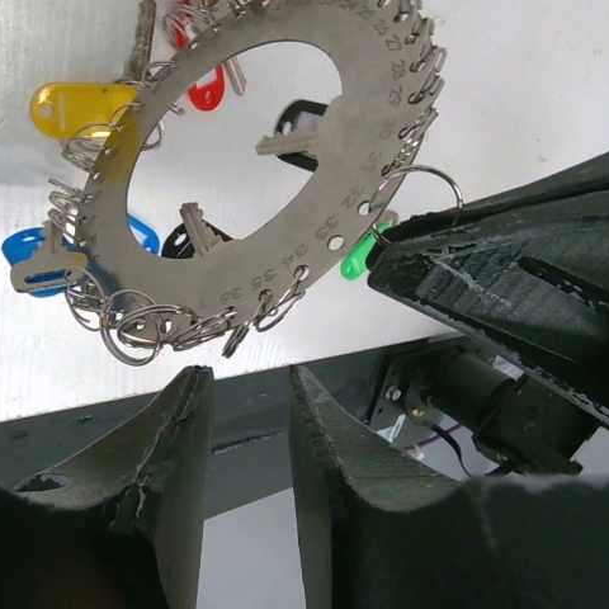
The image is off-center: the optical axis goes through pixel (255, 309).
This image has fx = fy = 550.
### Please state where the yellow tag is relative to the camera as three numbers (x, y, z) in inches, using axes x right, y down, z forward.
(-3.0, -3.3, 9.0)

### Taking the point where the gripper's fingers meet when closed as the origin, give the x, y, z location of the silver key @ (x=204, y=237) in inches along the camera axes, x right, y down, z forward.
(-0.6, -1.6, 1.1)

